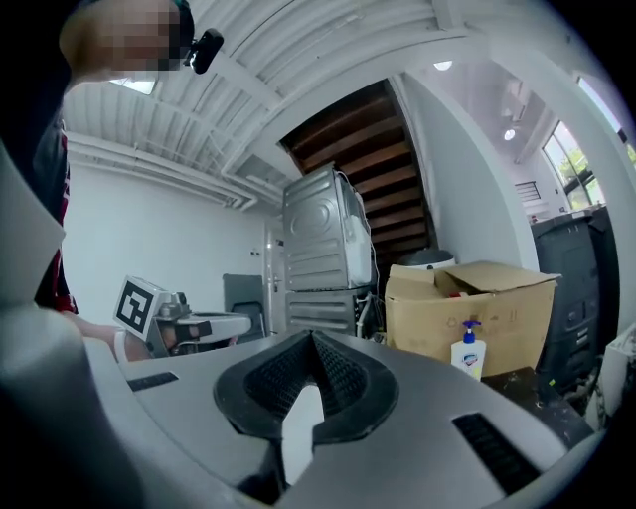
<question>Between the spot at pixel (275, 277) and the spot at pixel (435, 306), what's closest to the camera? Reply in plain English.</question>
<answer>Closer: the spot at pixel (435, 306)</answer>
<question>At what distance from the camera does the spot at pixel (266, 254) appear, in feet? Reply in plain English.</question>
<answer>I'd estimate 8.3ft.</answer>
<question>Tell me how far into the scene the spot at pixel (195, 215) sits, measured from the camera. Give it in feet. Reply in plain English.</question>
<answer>Somewhere near 5.5ft.</answer>
